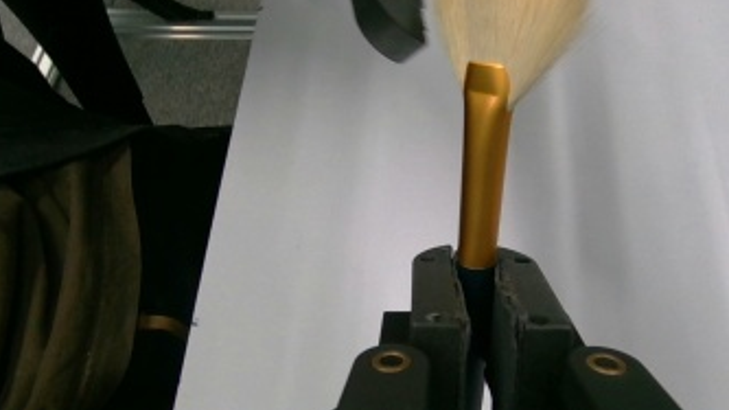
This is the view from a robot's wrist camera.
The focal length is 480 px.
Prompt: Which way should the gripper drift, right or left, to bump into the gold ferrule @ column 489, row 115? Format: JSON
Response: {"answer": "right"}

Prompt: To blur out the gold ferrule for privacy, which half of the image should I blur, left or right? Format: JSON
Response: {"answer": "right"}

